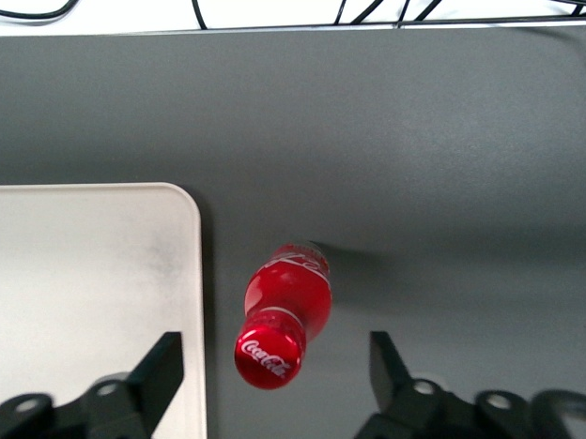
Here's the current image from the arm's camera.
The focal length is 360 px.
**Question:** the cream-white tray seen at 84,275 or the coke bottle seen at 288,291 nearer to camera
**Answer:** coke bottle

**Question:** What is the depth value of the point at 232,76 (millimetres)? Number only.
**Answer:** 311

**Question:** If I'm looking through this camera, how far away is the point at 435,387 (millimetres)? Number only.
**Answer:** 97

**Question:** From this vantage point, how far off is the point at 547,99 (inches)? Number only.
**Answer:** 11.8

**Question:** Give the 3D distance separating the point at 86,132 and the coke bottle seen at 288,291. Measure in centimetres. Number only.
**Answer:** 25.5

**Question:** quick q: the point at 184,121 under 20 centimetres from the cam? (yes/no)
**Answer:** no

